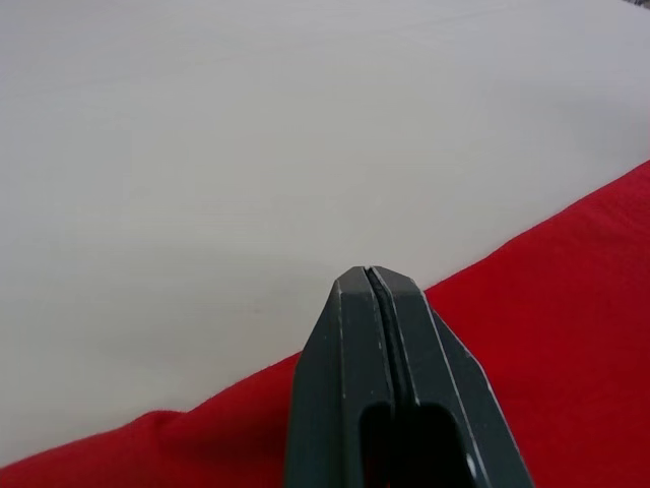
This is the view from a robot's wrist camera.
closest to lens, the surface at (564, 290) or the surface at (430, 327): The surface at (430, 327)
point-to-point distance the surface at (600, 219)–the surface at (591, 308): 0.067 m
distant one of the surface at (591, 308), the surface at (358, 292): The surface at (591, 308)
point-to-point distance the surface at (397, 291)–the surface at (430, 327): 0.010 m
estimated depth of the surface at (397, 291): 0.074 m
the surface at (334, 304) camera depth: 0.073 m
